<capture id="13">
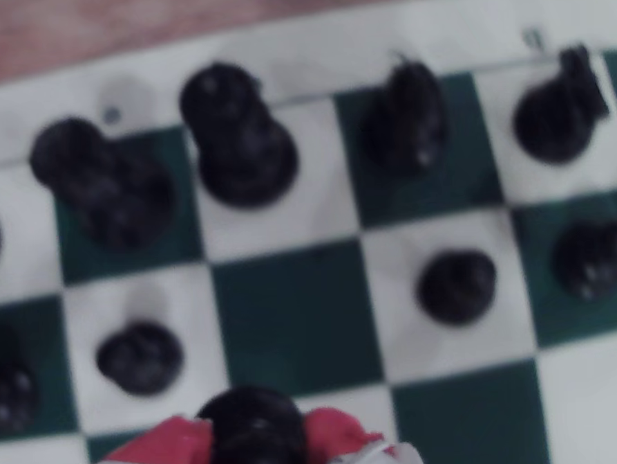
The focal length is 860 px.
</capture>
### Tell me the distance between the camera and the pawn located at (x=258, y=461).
Roughly 103 millimeters.

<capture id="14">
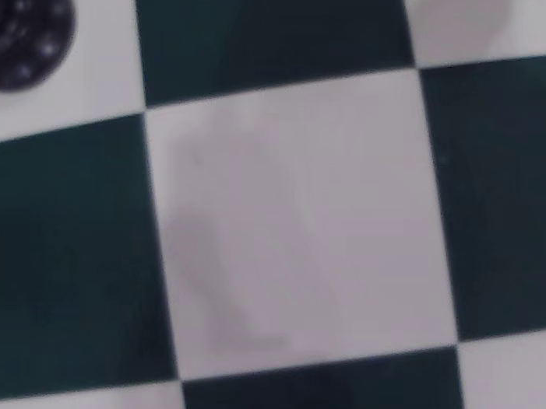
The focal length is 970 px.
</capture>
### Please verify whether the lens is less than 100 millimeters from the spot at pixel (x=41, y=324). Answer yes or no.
no

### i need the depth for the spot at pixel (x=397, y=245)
125 millimeters or so.

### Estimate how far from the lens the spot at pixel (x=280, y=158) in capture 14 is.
Estimated at 128 millimeters.

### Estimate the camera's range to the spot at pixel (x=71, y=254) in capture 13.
Somewhere near 208 millimeters.

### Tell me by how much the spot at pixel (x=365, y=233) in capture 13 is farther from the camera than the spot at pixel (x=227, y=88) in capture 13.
48 millimeters more distance.

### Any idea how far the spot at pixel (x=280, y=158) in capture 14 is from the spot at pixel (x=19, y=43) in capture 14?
My estimate is 40 millimeters.

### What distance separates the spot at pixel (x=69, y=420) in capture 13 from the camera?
The depth is 200 millimeters.

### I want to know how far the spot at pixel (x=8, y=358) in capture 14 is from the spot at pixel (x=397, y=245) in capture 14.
roughly 56 millimeters

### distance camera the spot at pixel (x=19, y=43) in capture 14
Estimated at 127 millimeters.

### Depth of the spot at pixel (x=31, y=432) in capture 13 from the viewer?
200 millimeters.

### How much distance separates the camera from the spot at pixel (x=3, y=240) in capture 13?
Looks like 210 millimeters.

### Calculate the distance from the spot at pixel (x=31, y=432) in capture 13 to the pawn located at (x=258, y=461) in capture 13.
Roughly 117 millimeters in a straight line.

